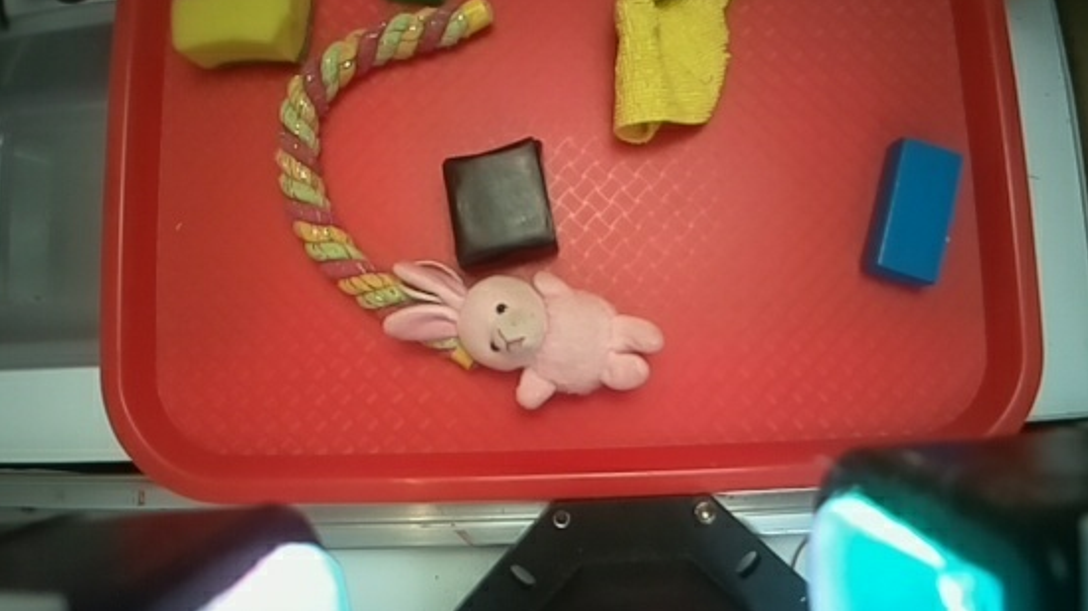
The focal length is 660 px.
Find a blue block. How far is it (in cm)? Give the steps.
Position in the image: (920, 176)
Opposite edges: (900, 281), (928, 146)
Apparent size = sqrt((928 - 900)^2 + (281 - 146)^2) = 138 px
Actual size ≈ 6.3 cm
Distance = focal length * actual size / apparent size = 660 * 6.3 / 138 = 30.1 cm
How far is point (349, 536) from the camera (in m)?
0.288
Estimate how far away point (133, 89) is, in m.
0.283
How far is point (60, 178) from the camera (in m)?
0.300
